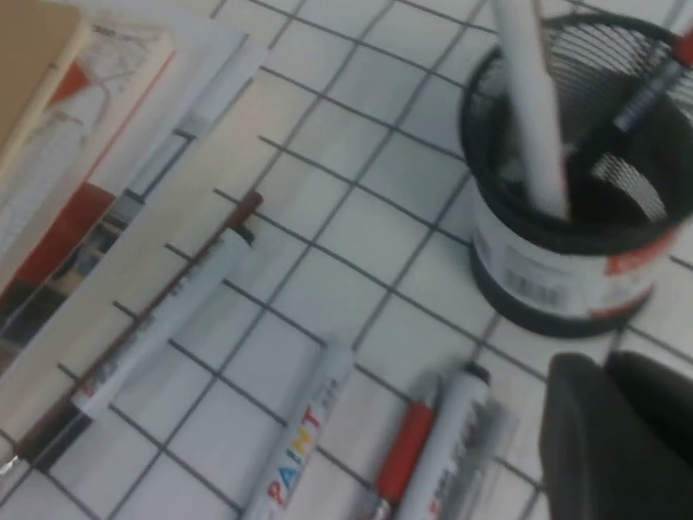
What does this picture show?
Several pens and markers lie on a white surface with a dark grid pattern, beside a black mesh holder with more writing tools in it and some flat printed items at the left.
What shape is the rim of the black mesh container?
Round
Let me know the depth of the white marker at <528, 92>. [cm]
22.2 cm
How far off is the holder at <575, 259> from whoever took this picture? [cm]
25.6 cm
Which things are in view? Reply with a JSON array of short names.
["black mesh pen holder", "markers", "pens", "flat printed items", "white grid-patterned surface", "dark gripper part"]
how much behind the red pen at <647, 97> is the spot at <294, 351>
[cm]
8.0 cm
